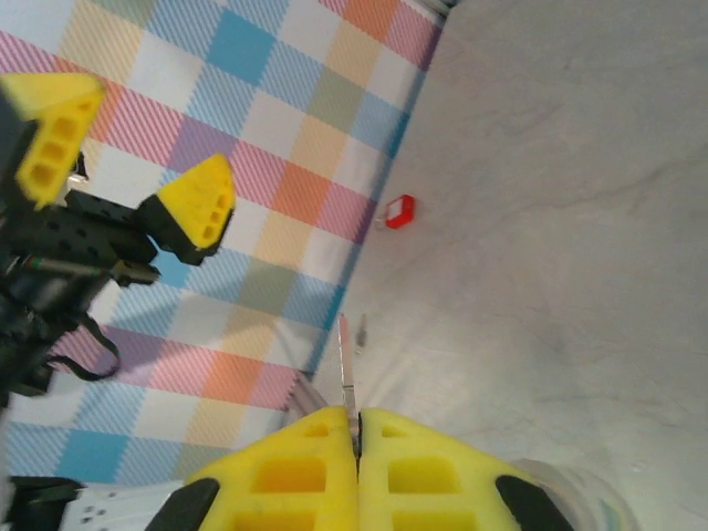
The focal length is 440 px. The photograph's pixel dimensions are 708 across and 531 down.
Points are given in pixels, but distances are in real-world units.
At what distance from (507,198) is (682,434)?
285mm

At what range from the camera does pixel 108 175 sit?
64.1 centimetres

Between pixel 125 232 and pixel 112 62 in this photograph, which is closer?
pixel 125 232

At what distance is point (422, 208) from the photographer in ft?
2.10

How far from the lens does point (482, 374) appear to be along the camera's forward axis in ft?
1.46

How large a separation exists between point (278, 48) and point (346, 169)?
0.753ft

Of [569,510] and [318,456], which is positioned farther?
[569,510]

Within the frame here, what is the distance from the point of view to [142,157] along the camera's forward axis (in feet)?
2.15

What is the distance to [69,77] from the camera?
7.76 inches

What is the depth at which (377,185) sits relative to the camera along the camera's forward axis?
0.82 m

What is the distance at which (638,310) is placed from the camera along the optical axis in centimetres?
33.3

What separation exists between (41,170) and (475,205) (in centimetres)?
45.6

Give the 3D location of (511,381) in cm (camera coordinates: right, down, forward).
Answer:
(15.5, 10.9, 41.2)

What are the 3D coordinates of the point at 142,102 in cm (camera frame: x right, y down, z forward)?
(-30.8, -24.5, 64.2)

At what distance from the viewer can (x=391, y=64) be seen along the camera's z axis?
0.79 metres

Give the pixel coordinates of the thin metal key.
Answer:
(349,371)

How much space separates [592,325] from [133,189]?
63.1cm

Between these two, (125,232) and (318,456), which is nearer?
(318,456)
